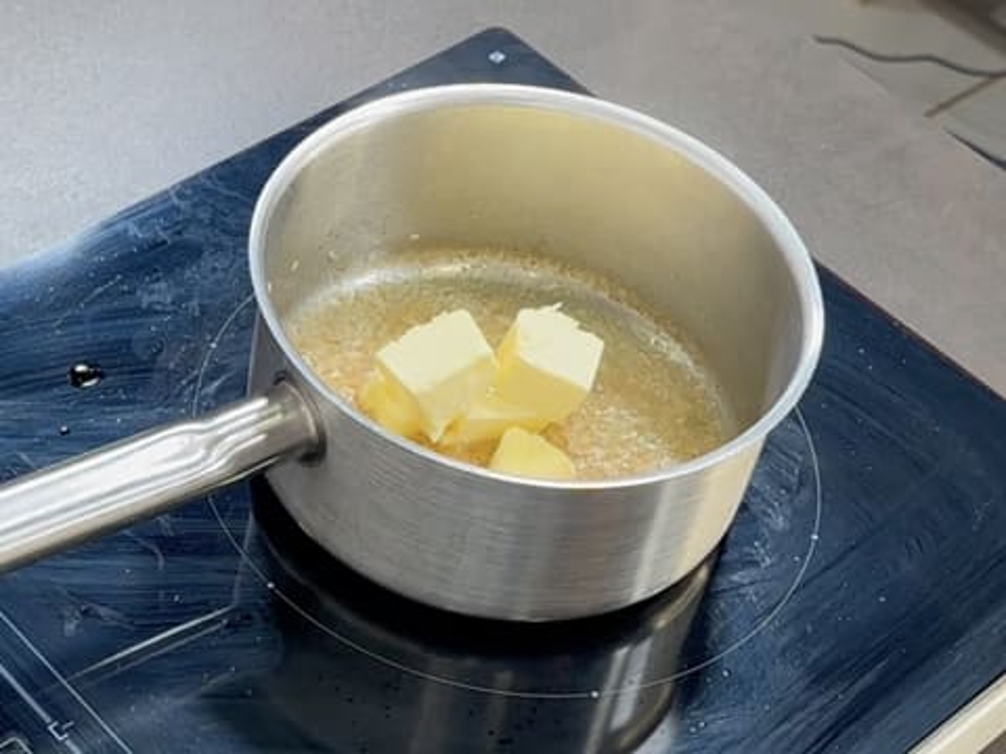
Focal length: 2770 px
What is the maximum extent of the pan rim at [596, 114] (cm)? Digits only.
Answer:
16.3
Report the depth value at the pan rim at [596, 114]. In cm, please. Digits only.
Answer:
80.7
